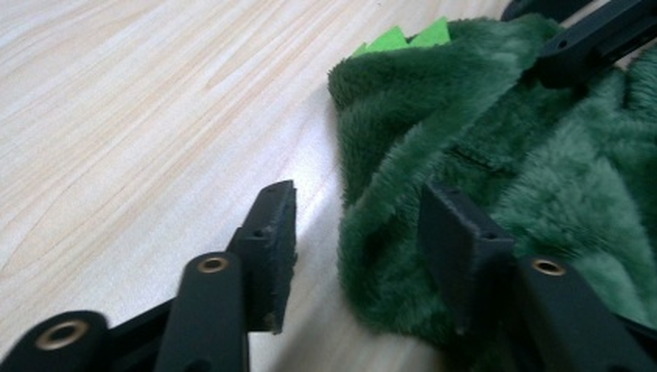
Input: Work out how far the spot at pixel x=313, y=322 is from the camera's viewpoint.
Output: 110 mm
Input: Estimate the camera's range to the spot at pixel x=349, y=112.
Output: 127 mm
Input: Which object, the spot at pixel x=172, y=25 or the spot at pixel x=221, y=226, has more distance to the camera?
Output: the spot at pixel x=172, y=25
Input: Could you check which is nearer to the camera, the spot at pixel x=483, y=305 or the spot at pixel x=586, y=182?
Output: the spot at pixel x=483, y=305
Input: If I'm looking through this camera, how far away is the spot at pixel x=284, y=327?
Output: 108 mm
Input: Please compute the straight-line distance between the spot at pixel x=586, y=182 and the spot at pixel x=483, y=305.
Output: 58 mm
